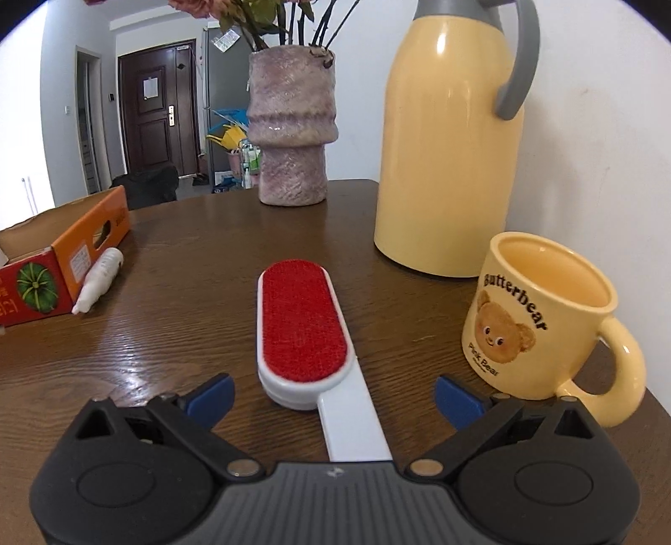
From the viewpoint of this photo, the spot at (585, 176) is 23.3 centimetres away.
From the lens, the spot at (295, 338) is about 17.3 centimetres away.
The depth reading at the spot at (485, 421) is 7.2 centimetres.
